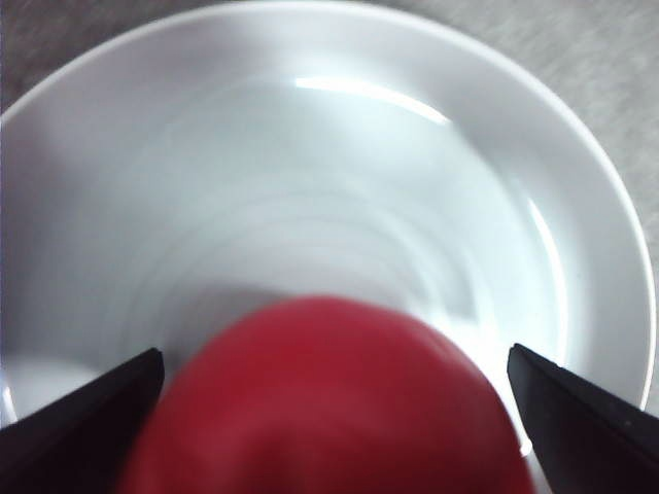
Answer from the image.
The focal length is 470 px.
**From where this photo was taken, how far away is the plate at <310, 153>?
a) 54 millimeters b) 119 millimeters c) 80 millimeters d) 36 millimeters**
b) 119 millimeters

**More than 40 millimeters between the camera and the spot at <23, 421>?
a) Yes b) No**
a) Yes

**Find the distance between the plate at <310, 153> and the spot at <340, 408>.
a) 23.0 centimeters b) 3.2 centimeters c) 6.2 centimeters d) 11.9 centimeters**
c) 6.2 centimeters

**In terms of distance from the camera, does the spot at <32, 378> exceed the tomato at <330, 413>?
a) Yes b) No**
a) Yes

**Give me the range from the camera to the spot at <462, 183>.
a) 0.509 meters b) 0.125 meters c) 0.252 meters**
b) 0.125 meters

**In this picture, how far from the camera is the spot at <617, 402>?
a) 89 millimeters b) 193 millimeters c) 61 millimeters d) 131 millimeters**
a) 89 millimeters

